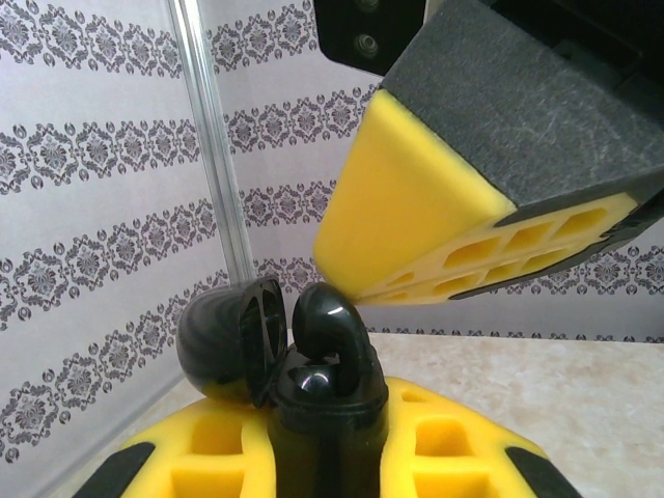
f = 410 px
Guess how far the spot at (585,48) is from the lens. Depth: 0.077 m.
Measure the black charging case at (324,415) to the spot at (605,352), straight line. approx 0.574 m
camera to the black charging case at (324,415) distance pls The black charging case at (324,415) sits about 0.060 m away.
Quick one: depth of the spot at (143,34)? The camera is 0.602 m from the spot at (143,34).
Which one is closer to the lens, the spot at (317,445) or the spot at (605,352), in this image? Going with the spot at (317,445).
